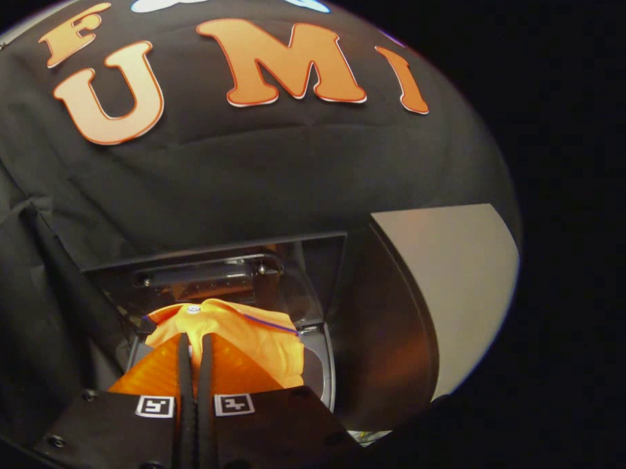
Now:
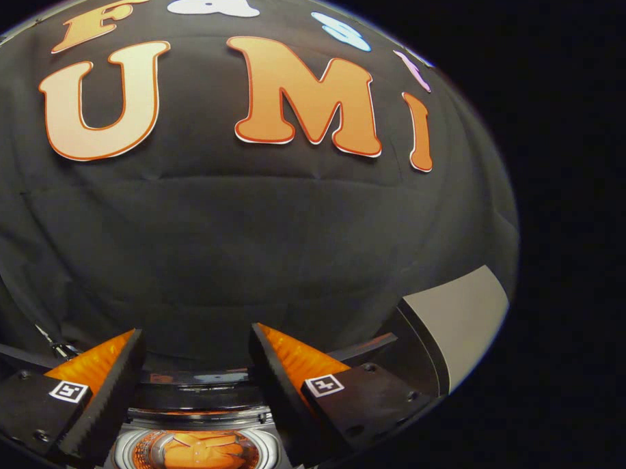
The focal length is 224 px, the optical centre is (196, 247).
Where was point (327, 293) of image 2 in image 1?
[345, 227]
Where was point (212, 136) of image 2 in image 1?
[211, 106]
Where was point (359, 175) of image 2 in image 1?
[350, 118]
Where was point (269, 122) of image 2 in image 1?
[254, 88]
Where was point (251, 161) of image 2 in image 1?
[249, 120]
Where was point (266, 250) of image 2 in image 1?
[280, 190]
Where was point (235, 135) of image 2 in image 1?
[229, 103]
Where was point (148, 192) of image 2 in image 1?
[174, 158]
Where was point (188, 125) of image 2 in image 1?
[190, 101]
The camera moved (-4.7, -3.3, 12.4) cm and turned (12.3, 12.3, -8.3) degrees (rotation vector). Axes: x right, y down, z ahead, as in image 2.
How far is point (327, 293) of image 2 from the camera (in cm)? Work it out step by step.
Match in image 1: (345, 227)
Lens distortion: too large to triangulate
Depth ≈ 58.2 cm
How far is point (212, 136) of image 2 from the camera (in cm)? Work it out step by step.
Match in image 1: (211, 106)
Lens distortion: too large to triangulate
Depth ≈ 39.2 cm
